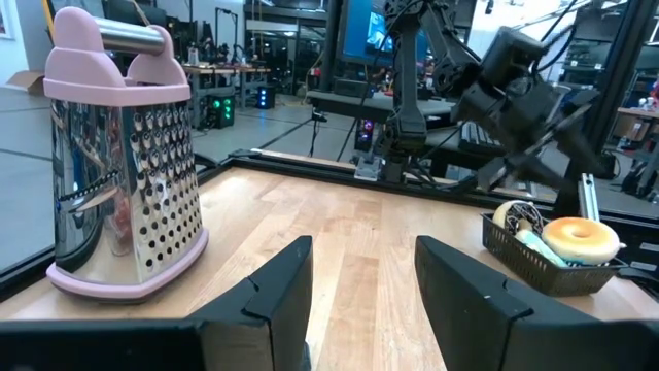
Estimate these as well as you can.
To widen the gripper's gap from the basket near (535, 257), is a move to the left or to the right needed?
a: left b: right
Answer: a: left
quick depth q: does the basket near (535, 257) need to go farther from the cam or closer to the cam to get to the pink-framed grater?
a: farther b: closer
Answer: b: closer
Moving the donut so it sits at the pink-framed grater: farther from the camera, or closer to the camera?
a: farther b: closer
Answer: b: closer
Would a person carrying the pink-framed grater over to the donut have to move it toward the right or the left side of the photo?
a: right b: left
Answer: a: right
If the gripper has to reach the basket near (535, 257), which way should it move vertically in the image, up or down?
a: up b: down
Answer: b: down
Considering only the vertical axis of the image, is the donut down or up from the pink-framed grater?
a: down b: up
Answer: a: down
